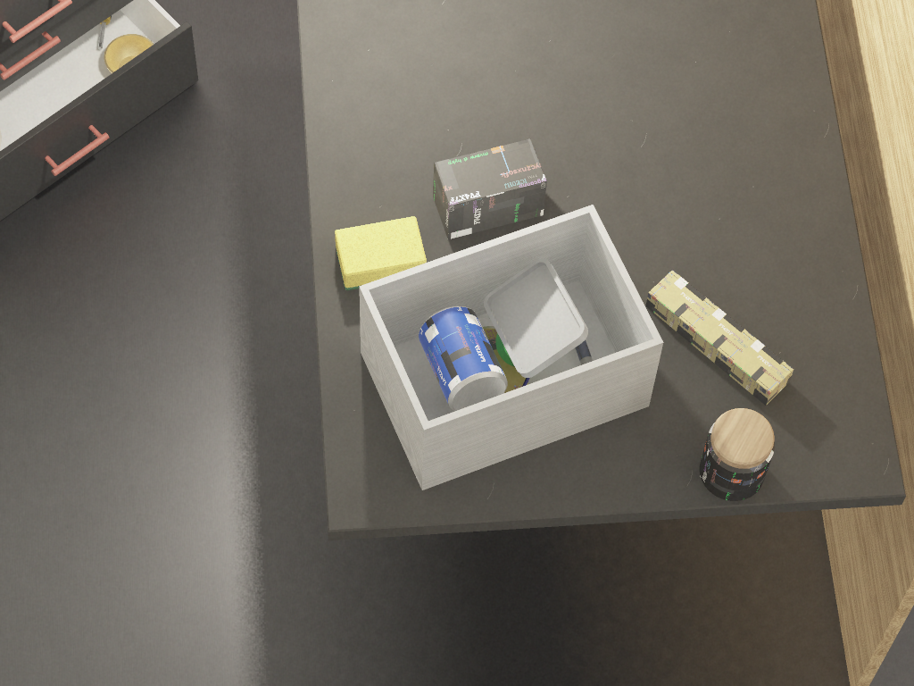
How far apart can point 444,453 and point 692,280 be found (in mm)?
430

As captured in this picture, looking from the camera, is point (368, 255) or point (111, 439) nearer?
point (368, 255)

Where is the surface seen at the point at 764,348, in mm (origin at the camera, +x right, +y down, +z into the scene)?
(376, 7, 2869)

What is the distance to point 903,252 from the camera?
3.00 meters

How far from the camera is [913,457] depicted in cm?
301.4

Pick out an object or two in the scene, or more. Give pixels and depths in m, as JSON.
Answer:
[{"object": "box", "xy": [489, 188], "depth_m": 2.909}, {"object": "jar", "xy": [737, 455], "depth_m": 2.725}]

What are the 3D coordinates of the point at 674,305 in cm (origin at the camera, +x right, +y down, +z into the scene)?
(26.8, -4.7, 289.4)

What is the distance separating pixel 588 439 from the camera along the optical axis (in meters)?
2.85

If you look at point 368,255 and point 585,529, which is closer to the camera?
point 368,255

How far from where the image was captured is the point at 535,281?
2805mm

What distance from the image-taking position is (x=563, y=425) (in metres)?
2.81

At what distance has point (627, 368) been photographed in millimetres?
2741

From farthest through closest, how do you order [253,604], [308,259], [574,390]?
1. [308,259]
2. [253,604]
3. [574,390]

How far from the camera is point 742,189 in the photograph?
3.02m

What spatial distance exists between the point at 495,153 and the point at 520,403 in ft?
1.26

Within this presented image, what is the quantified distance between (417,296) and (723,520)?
3.132ft

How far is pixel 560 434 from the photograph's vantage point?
283.3cm

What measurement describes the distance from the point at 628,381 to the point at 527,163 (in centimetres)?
33.0
